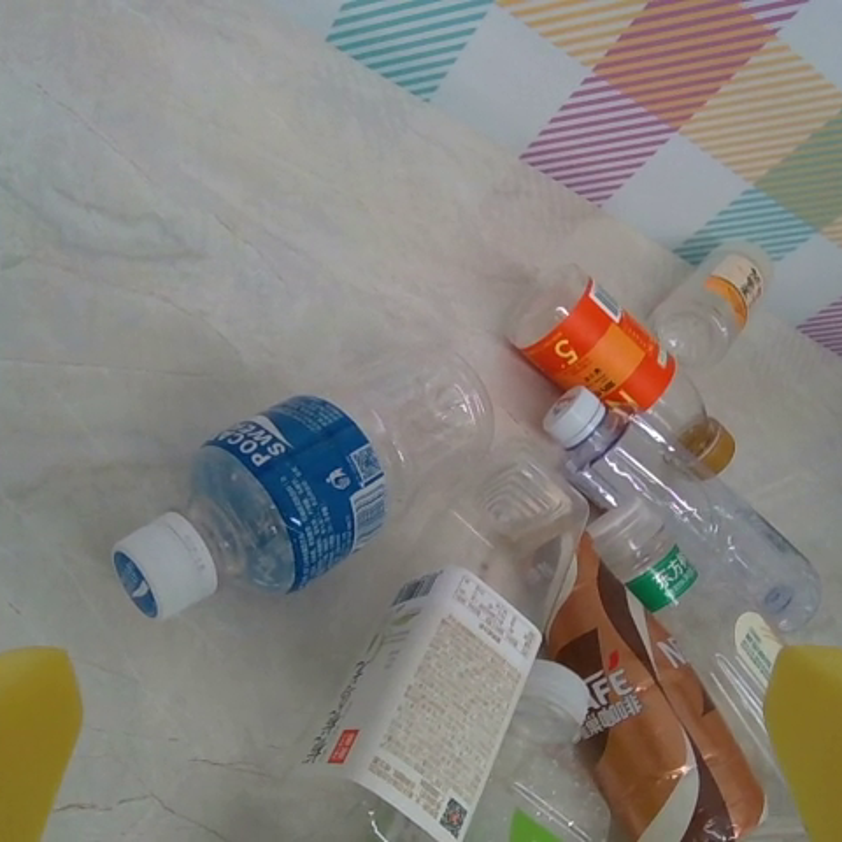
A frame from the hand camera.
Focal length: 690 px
Prompt: is the brown-labelled bottle at 635,728 on the left or right of the robot's hand in this shot?
(A) right (B) left
Response: A

Prompt: Is the gripper located right or left of the blue-labelled bottle at 295,490 in the camera view?
(A) left (B) right
Response: B

Prompt: What horizontal direction, left or right, takes the blue-labelled bottle at 295,490 to the white-labelled bottle at 427,720 in this picture?
(A) right (B) left
Response: A

Prompt: Should the gripper be moved down or up in the picture so that it moves away from the white-labelled bottle at 427,720?
(A) down (B) up
Response: B

Prompt: To reach the brown-labelled bottle at 635,728 in this image, which way should the blue-labelled bottle at 295,490 go vertically?
(A) down (B) up
Response: A

